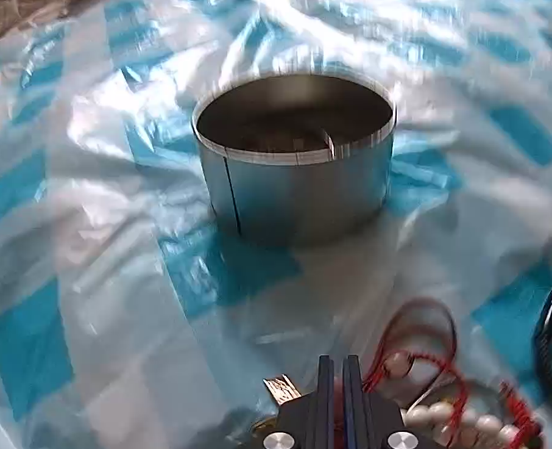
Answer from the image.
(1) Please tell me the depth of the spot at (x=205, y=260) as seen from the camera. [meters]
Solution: 0.173 m
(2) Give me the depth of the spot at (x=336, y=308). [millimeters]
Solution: 151 mm
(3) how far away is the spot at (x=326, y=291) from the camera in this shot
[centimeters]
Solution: 15.7 cm
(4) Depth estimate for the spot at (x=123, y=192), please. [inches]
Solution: 7.8 in
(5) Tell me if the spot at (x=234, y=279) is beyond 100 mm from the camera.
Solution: yes
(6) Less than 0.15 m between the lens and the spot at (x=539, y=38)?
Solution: no
